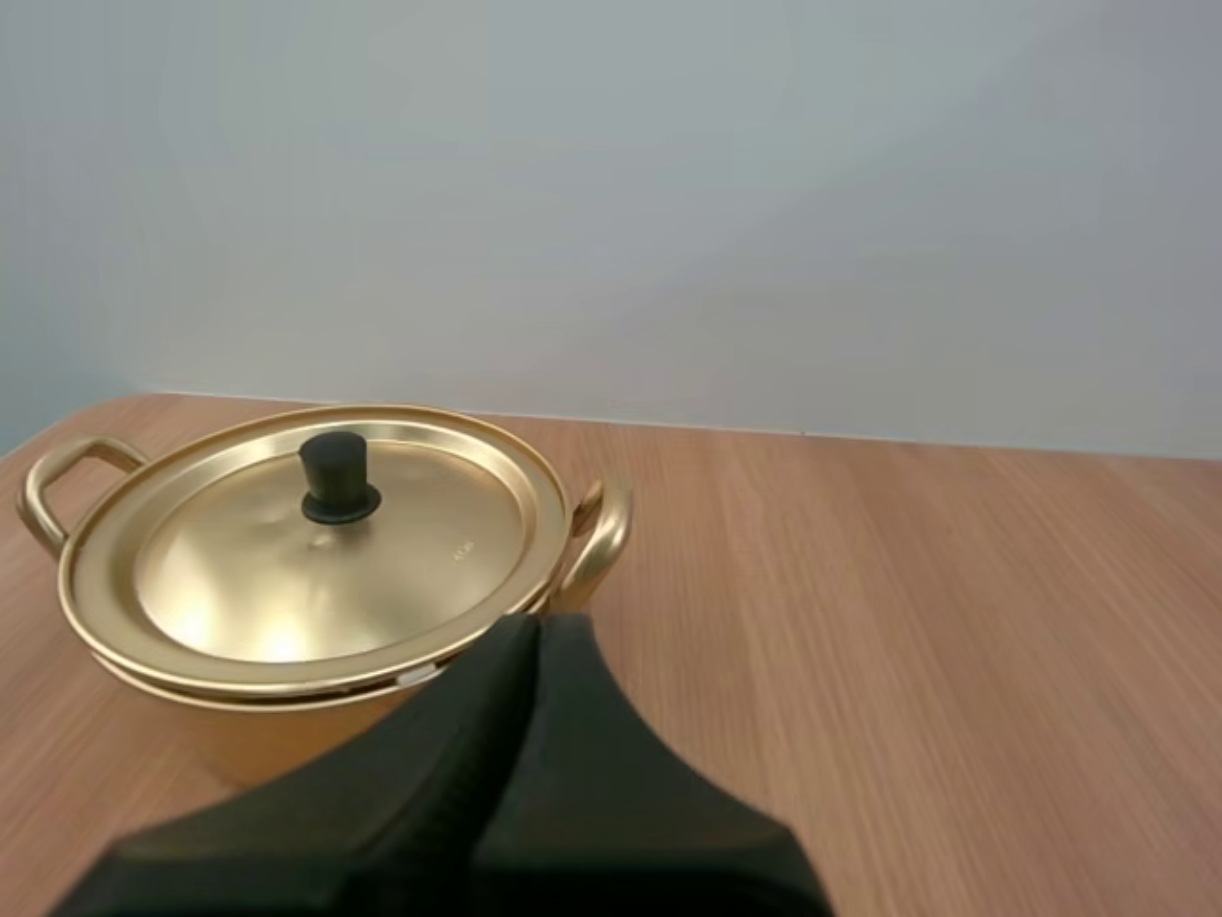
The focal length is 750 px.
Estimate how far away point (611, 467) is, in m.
0.45
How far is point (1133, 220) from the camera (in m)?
0.43
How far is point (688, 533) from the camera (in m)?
0.40
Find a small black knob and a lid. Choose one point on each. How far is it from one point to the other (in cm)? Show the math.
Small black knob: pixel (340, 495), depth ≈ 24.1 cm
Lid: pixel (325, 549), depth ≈ 23.3 cm
Difference in the image plane ≈ 1.7 cm
Depth difference = 24.1 - 23.3 = 0.8 cm
Distance = sqrt(difference in the image plane^2 + depth difference^2) = sqrt(1.7^2 + 0.8^2) = 1.9 cm
